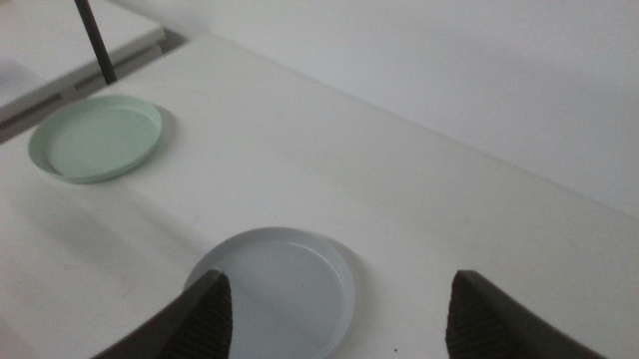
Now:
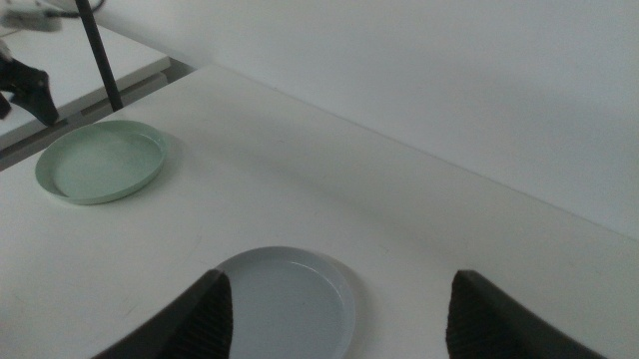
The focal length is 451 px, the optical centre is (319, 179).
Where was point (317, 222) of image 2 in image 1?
[316, 202]
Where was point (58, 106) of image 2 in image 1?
[51, 79]
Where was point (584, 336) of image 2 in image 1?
[586, 319]
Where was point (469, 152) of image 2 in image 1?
[473, 128]
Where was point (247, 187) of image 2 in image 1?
[245, 166]
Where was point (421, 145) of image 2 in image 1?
[424, 121]
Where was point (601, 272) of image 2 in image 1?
[605, 253]
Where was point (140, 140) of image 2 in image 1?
[135, 115]
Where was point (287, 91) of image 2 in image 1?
[285, 64]
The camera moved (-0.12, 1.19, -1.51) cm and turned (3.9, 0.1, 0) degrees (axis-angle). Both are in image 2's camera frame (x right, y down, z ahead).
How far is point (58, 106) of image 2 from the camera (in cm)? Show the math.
In image 1: (51, 79)
Lens distortion: small
With the camera's turn undone = (51, 79) rotated by (-3.9, -0.1, 0) degrees = (53, 111)
Shift in x = 53 - 58 = -5 px, too small to triangulate
Estimated depth ≈ 80.5 cm
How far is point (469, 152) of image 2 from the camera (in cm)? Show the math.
In image 1: (473, 128)
Lens distortion: small
With the camera's turn undone = (473, 128) rotated by (-3.9, -0.1, 0) degrees = (471, 159)
Shift in y = 159 - 152 = 7 px, too small to triangulate
Estimated depth ≈ 68.4 cm
